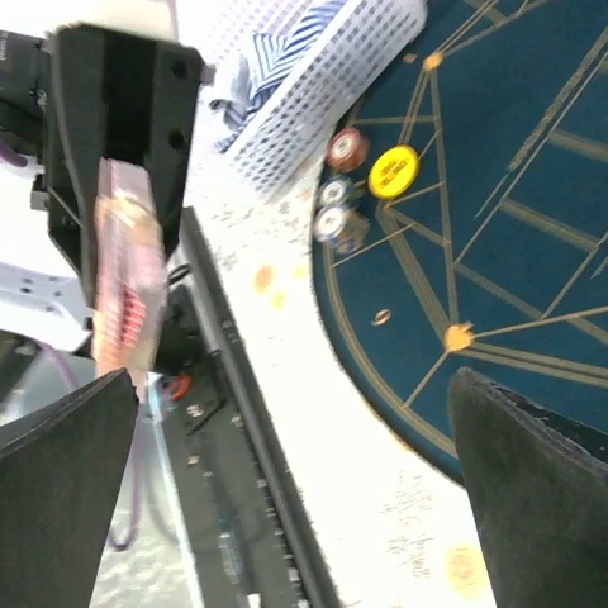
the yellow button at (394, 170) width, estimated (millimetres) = 55
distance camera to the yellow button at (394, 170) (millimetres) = 522
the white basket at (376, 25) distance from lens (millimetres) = 526
